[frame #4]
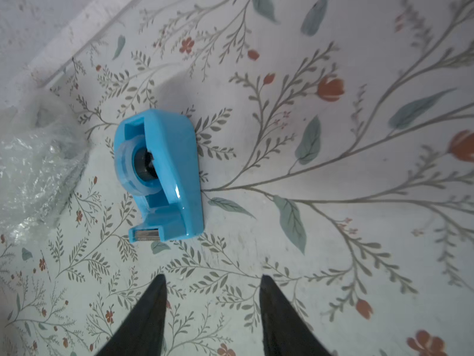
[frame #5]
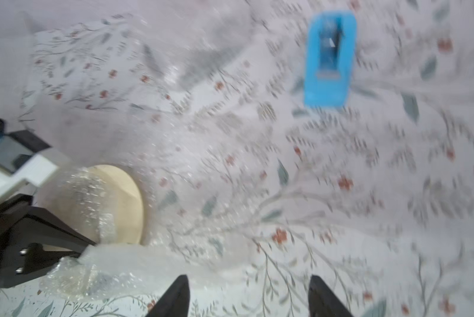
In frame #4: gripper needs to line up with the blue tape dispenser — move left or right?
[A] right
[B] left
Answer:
[B] left
